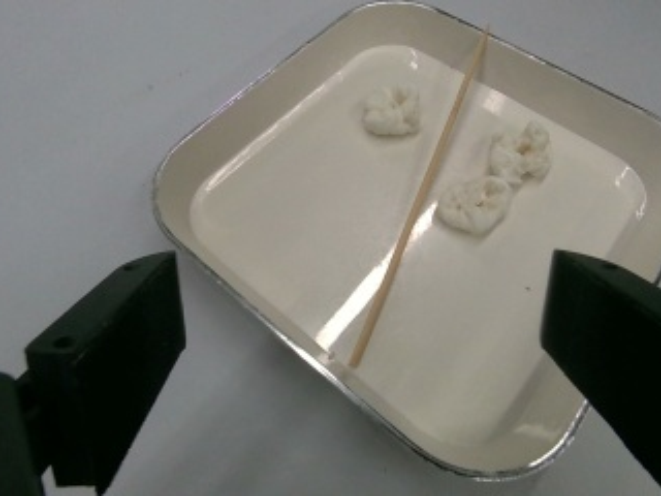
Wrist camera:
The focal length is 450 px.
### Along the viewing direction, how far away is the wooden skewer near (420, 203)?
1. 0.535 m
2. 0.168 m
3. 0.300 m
2

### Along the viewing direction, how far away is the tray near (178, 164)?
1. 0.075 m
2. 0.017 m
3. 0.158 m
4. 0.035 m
3

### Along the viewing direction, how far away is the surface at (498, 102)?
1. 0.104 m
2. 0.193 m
2

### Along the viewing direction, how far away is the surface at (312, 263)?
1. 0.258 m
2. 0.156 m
2

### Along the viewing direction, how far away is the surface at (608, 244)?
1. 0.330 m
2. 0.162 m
2

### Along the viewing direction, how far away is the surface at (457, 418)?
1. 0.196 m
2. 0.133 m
2

